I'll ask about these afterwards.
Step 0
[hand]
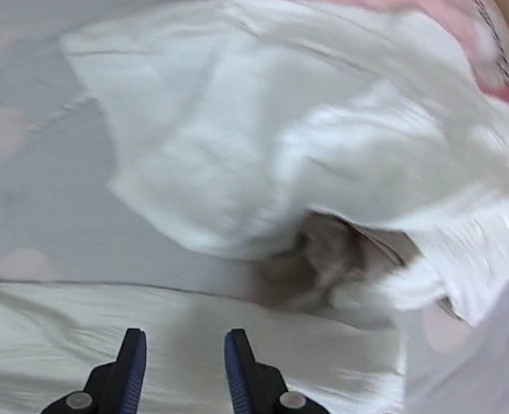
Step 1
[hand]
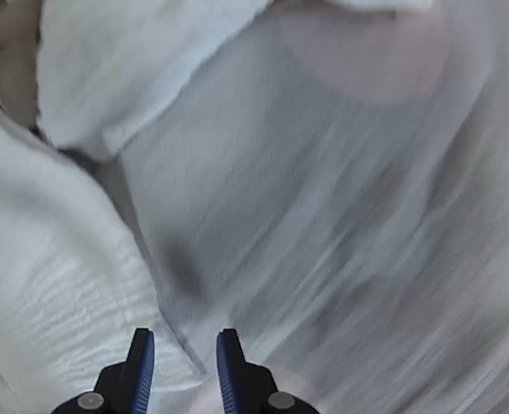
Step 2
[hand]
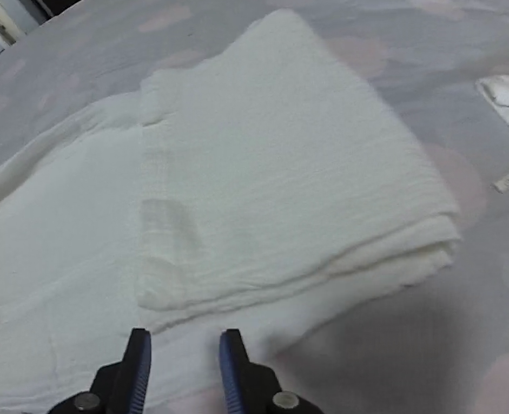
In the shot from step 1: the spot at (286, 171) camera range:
5 inches
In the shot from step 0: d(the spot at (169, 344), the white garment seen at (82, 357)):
3 inches
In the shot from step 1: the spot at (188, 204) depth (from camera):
5 inches
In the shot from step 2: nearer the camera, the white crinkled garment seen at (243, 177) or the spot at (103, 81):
the white crinkled garment seen at (243, 177)
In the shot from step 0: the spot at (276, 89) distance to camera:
10 inches
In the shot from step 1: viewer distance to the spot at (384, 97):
5 inches
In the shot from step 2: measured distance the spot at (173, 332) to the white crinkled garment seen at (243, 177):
4 inches
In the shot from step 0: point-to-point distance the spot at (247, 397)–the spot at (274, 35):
12 inches
